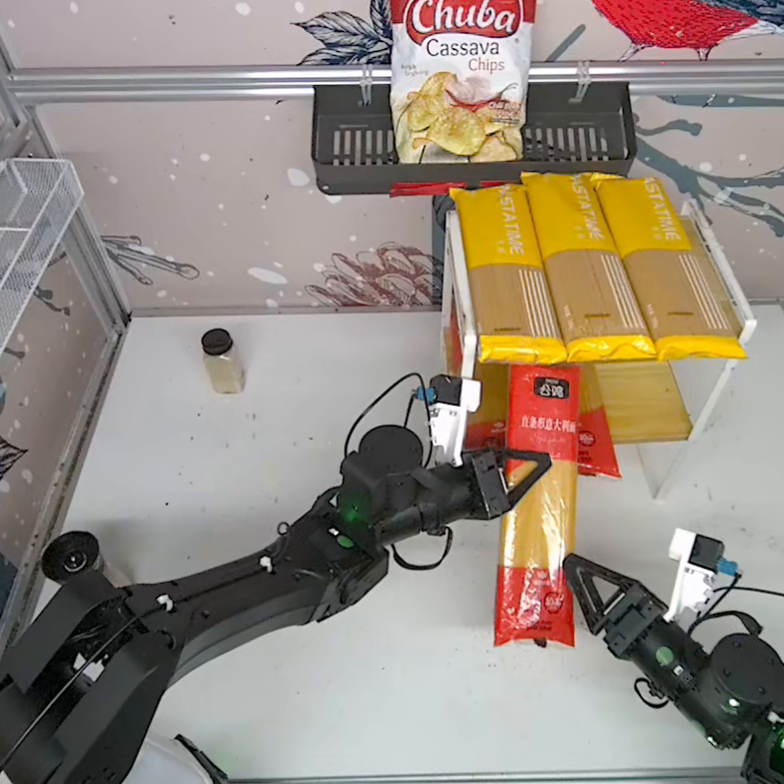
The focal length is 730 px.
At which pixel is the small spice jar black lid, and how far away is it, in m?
(226, 371), 1.089 m
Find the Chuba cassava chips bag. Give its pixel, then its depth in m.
(449, 110), 0.890 m
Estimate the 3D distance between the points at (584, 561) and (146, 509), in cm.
60.7
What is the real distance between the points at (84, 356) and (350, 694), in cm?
71.3
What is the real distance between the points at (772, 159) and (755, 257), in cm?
18.6
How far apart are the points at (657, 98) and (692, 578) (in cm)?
65.5
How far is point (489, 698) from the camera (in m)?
0.843
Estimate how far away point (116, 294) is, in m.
1.236
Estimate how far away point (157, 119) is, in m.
1.021
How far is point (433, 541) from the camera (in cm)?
71.5
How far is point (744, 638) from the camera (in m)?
0.610
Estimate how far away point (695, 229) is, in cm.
81.9
